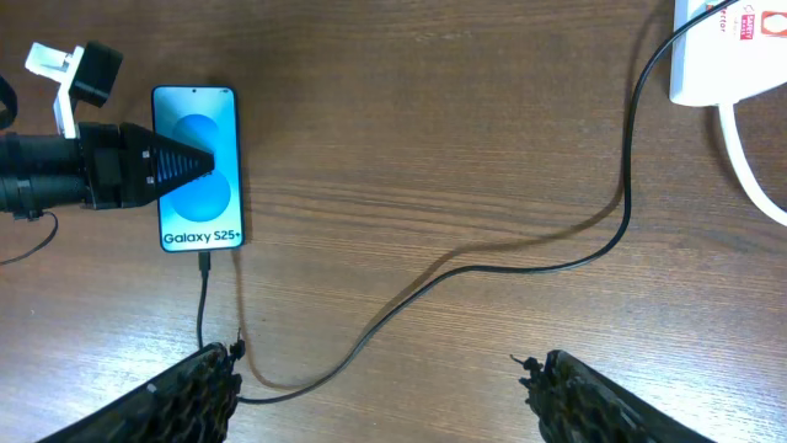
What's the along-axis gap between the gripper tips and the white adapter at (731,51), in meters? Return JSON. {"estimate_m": 0.229}
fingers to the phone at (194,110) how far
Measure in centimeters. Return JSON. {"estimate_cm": 37.3}
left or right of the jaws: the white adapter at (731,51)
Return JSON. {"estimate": "right"}
